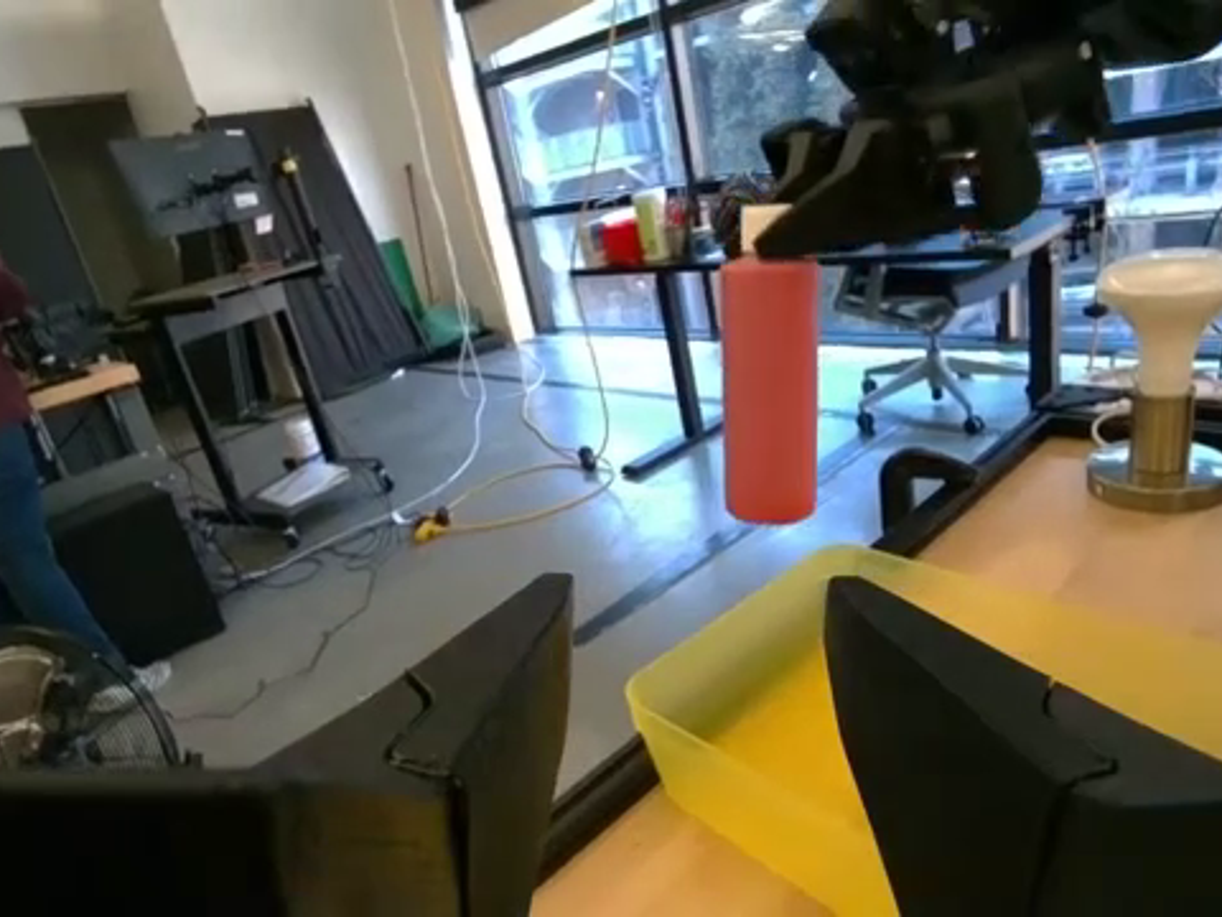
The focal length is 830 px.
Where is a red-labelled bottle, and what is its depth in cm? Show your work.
Pixel: (770, 289)
Edge pixels: (771, 207), (771, 523)
Size in pixels = 523 - 207 = 316 px
Real size ≈ 15.7 cm
Distance from the camera = focal length * real size / size in pixels = 830 * 15.7 / 316 = 41.2 cm
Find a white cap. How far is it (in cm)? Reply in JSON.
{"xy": [757, 217], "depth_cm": 40.1}
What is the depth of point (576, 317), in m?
5.11
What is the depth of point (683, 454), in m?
3.24
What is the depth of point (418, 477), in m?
3.52
